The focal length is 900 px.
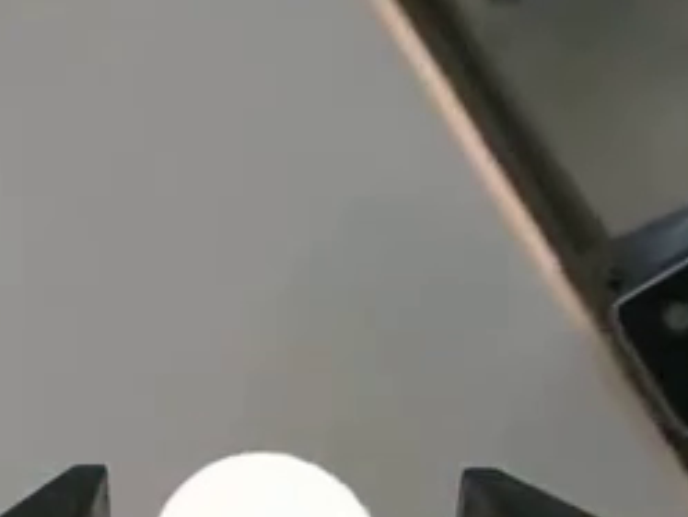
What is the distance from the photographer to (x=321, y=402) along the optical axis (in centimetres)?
24.8

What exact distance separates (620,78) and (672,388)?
3.859 ft

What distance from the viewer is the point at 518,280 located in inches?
10.98

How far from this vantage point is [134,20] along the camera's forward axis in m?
0.277

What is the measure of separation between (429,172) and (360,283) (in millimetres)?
44

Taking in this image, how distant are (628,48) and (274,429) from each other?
126.4 centimetres

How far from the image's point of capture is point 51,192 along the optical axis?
248 mm

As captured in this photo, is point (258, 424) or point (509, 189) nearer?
point (258, 424)

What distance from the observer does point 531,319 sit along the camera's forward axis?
27.6 centimetres

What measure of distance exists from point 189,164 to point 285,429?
83 millimetres

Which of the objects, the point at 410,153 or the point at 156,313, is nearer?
the point at 156,313

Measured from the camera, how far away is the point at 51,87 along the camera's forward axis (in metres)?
0.260

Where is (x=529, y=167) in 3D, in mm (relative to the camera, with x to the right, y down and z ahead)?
(55, -27, 289)

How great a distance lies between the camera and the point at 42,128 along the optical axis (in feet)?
0.835

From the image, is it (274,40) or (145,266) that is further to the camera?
(274,40)

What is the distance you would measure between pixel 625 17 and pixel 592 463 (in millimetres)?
1252

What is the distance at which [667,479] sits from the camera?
268 millimetres

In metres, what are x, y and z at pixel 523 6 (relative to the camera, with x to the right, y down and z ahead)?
(0.246, -0.352, 1.361)

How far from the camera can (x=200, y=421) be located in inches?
9.28

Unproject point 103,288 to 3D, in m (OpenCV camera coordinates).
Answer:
(-0.067, 0.008, 0.242)

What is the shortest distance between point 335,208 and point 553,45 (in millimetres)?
1150
